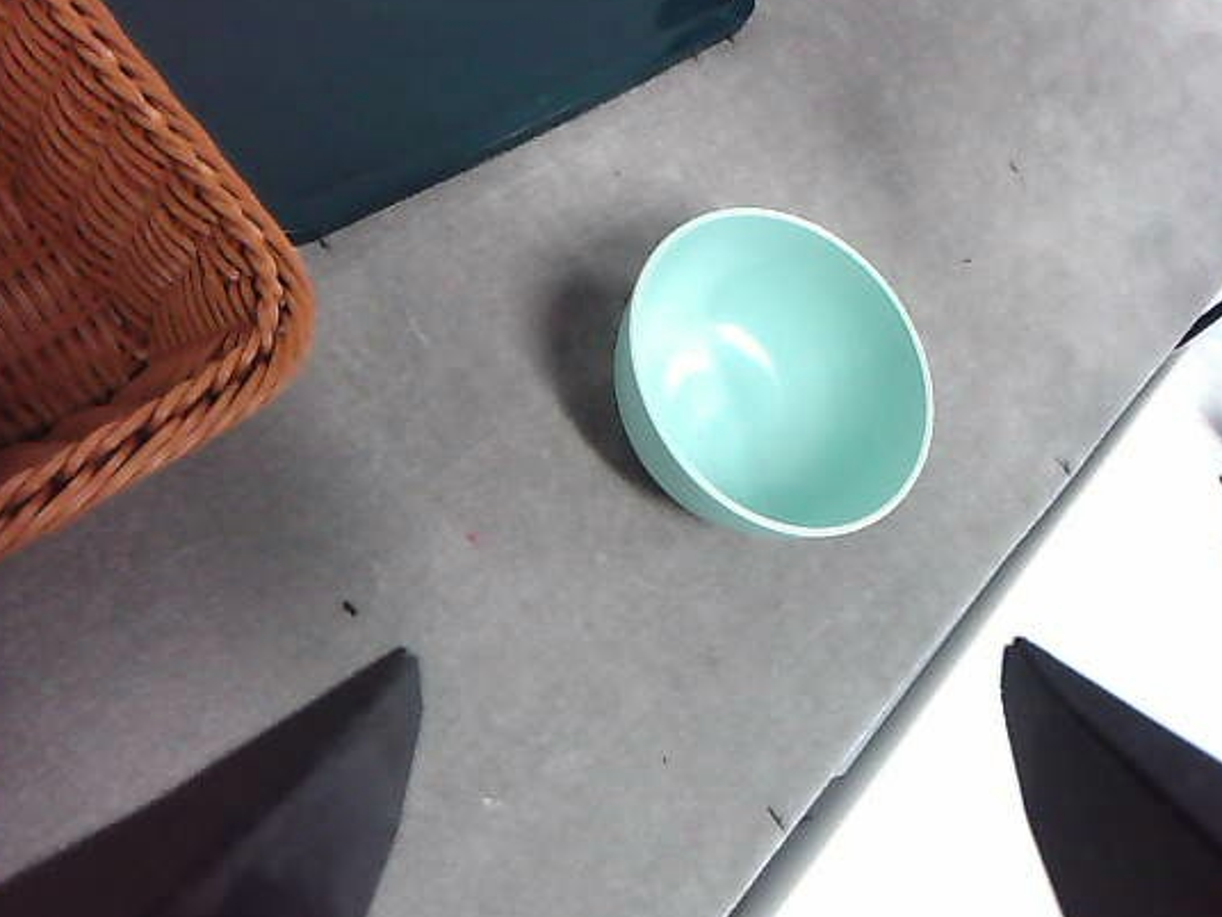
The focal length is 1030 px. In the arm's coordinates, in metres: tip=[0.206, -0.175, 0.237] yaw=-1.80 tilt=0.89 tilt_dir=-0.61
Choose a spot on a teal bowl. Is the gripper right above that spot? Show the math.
Teal bowl: at (771, 359)
Where the gripper would land: (416, 824)
Offset right in the picture ≈ 0.117 m
Offset up in the picture ≈ 0.174 m
Picture right, in the arm's axes = (cos(yaw), sin(yaw)) = (cos(-1.80), sin(-1.80)) = (-0.227, -0.974)
Picture up, in the arm's axes = (-sin(yaw), cos(yaw)) = (0.974, -0.227)
Move = offset right × picture right + offset up × picture up = 0.117 × (-0.227, -0.974) + 0.174 × (0.974, -0.227) = (0.143, -0.153) m
New position = tip + move = (0.206, -0.175) + (0.143, -0.153) = (0.349, -0.328) m
Length of the move = √(0.143² + (-0.153)²) = 0.209 m
Lined up (within 0.02 m)? 0.209 ≥ 0.02, so no
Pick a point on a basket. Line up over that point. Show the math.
Basket: at (137, 295)
Where the gripper would land: (416, 824)
Offset right in the picture ≈ -0.098 m
Offset up in the picture ≈ 0.135 m
Picture right, in the arm's axes = (cos(yaw), sin(yaw)) = (cos(-1.80), sin(-1.80)) = (-0.227, -0.974)
Picture up, in the arm's axes = (-sin(yaw), cos(yaw)) = (0.974, -0.227)
Move = offset right × picture right + offset up × picture up = -0.098 × (-0.227, -0.974) + 0.135 × (0.974, -0.227) = (0.154, 0.065) m
New position = tip + move = (0.206, -0.175) + (0.154, 0.065) = (0.360, -0.110) m
Length of the move = √(0.154² + 0.065²) = 0.167 m
Lined up before moving (within 0.02 m)? 0.167 ≥ 0.02, so no
